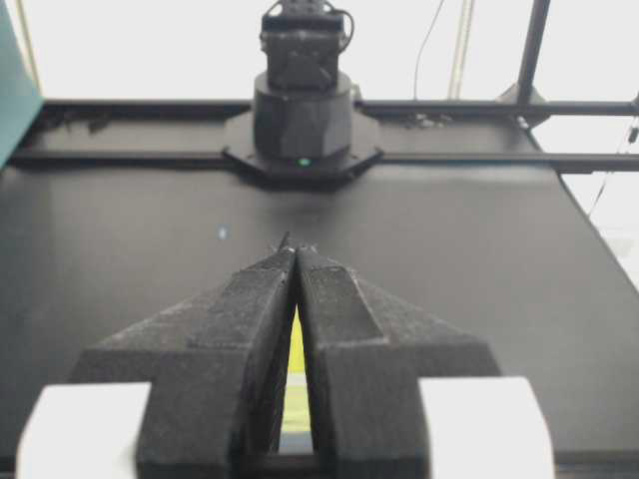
Prompt: What's the distance from my viewpoint to the point at (455,108), in mm? Return JSON.
Response: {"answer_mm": 864}

Prompt: Compute the norm of the vector from the point at (408,112) to the point at (455,108). Give it in mm. Return JSON.
Response: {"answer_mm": 64}

Prompt: Distance of the point at (408,112) from camera < 420 millimeters? Return JSON.
Response: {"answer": false}

